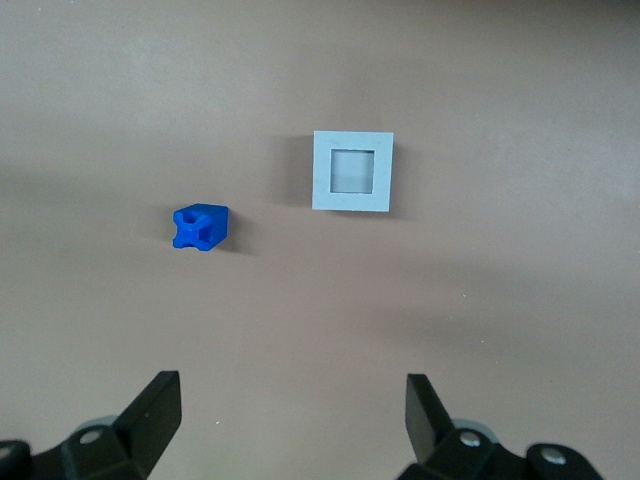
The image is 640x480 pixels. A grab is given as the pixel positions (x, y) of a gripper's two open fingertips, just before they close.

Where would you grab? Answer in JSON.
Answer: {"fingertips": [[186, 257], [206, 198]]}

